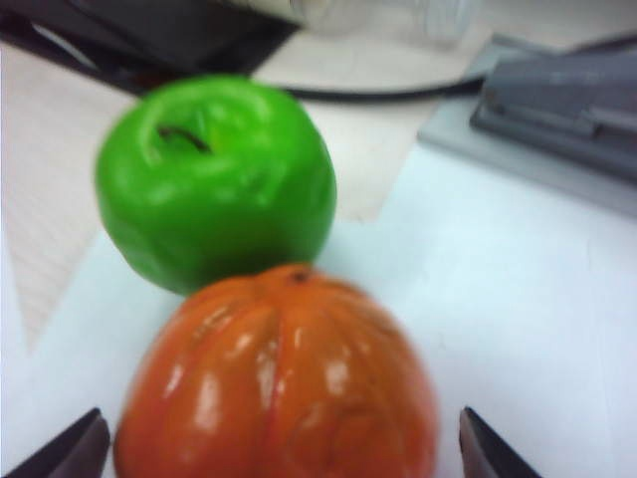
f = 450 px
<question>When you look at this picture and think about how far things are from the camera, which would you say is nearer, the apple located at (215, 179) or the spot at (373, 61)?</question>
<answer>the apple located at (215, 179)</answer>
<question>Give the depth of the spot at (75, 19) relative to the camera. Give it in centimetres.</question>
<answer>approximately 31.2 centimetres</answer>
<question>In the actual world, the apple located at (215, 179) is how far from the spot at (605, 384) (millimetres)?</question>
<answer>approximately 145 millimetres</answer>
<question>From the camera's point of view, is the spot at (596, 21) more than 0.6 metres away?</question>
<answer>no</answer>
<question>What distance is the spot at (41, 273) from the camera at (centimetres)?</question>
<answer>approximately 20.7 centimetres</answer>
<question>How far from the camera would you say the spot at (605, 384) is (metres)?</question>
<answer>approximately 0.153 metres</answer>
